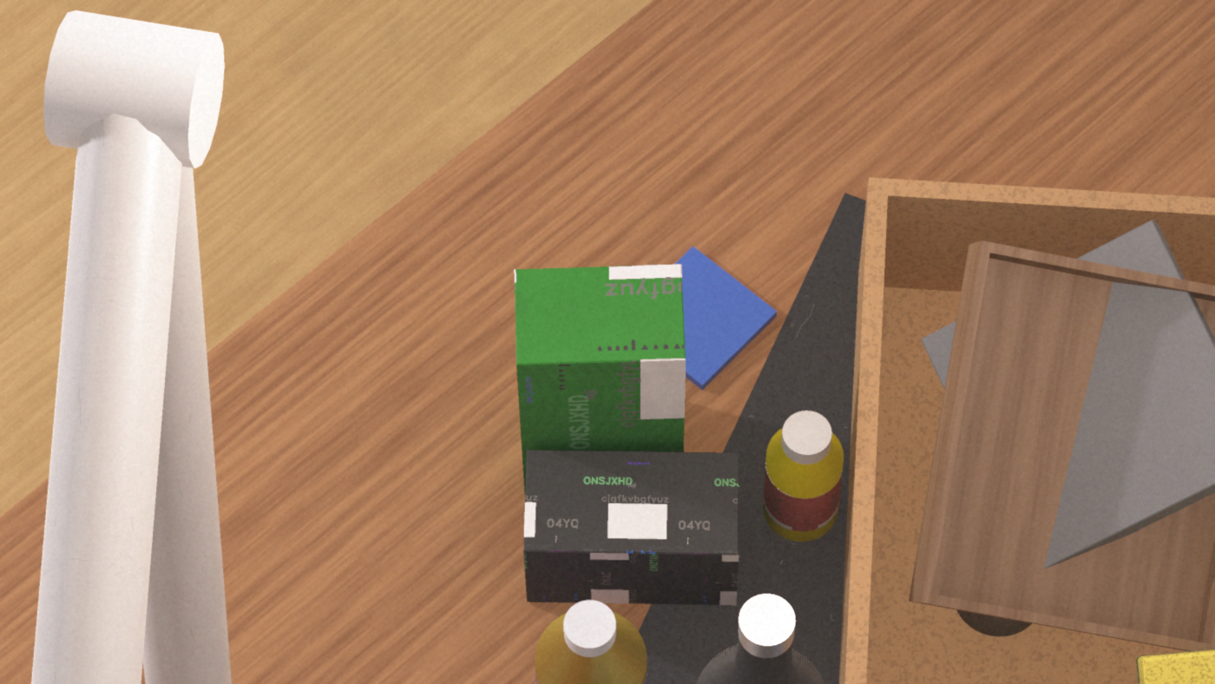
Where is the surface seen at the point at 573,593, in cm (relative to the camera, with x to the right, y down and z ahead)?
(-2.1, 15.6, 229.6)

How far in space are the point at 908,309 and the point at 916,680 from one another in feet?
0.854

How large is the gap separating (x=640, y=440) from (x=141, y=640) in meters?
0.674

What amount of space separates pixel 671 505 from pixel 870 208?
226 mm

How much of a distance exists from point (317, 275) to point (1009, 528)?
504 mm

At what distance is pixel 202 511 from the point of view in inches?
76.07

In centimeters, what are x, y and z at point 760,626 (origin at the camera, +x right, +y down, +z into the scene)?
(8.2, 15.2, 197.4)

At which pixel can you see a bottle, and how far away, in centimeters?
(803, 477), 225.9 centimeters

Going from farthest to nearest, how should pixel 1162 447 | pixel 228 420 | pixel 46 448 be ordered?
pixel 46 448 > pixel 228 420 > pixel 1162 447

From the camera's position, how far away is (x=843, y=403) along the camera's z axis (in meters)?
2.375

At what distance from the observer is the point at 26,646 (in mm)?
2300

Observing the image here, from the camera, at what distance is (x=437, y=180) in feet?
8.059

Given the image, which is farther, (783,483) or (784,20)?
(784,20)

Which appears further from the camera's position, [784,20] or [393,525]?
[784,20]

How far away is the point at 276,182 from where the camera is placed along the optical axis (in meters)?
3.392

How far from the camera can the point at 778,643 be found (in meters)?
1.969

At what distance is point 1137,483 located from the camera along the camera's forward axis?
2203 mm

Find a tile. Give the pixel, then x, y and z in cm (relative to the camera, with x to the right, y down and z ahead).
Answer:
(716, 317), at (7.1, -1.6, 239.7)

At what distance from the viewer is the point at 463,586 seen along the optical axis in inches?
91.21
